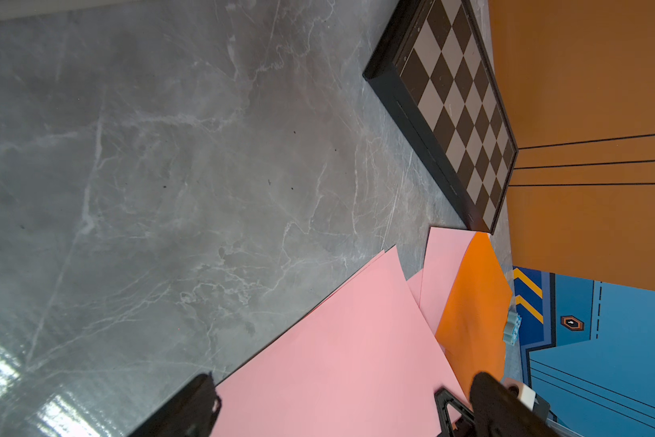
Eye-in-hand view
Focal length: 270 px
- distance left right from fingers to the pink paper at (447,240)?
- Right: 15.8 centimeters
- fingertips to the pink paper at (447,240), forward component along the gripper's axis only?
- 30.2 centimeters
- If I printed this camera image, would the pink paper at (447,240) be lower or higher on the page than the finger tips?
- Higher
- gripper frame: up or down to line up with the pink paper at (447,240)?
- Down
